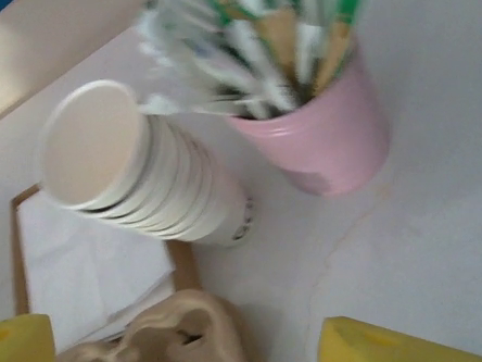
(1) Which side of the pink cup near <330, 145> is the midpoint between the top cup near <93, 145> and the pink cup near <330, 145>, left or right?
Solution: left
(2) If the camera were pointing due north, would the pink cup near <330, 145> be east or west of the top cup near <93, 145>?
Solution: east
